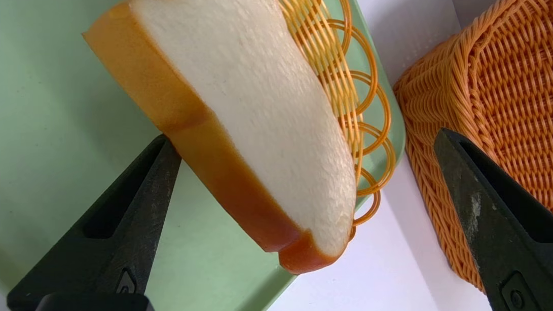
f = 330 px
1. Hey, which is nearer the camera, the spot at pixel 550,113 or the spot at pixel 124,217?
the spot at pixel 124,217
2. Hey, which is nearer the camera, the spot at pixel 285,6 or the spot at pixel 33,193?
the spot at pixel 33,193
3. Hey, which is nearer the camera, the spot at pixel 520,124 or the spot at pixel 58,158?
the spot at pixel 58,158
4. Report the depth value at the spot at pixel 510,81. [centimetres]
32.9 centimetres
